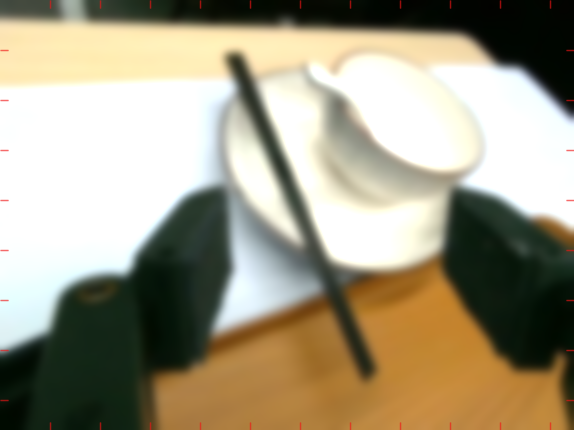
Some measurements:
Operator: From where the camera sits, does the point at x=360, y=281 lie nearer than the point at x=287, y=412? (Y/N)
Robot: N
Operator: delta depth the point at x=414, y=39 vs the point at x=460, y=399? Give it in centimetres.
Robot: about 28.3 centimeters
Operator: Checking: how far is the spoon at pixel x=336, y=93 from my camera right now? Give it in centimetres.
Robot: about 22.3 centimeters
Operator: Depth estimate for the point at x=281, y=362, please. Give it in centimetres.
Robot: about 21.0 centimeters
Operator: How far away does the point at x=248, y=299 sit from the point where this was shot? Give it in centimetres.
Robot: about 23.3 centimeters
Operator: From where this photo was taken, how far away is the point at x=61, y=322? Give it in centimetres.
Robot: about 6.2 centimeters
